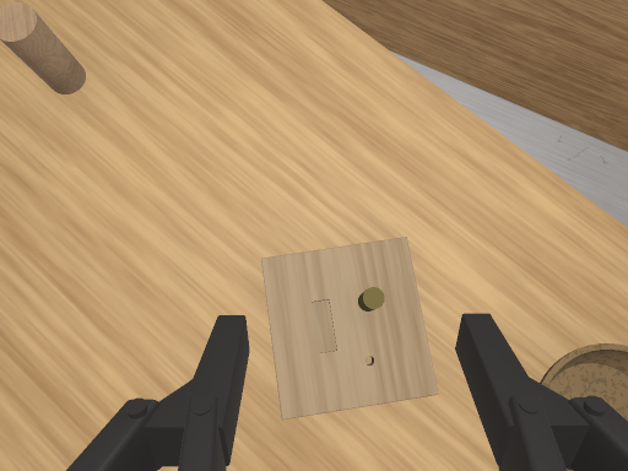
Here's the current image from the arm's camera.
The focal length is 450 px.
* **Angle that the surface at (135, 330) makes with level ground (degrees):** 0
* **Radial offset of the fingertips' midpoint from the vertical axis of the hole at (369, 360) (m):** 0.028
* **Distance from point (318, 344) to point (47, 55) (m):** 0.250
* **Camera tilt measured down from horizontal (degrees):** 78
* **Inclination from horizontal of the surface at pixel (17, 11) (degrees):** 0
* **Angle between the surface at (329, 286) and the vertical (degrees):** 90
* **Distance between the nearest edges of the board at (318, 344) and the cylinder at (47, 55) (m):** 0.184
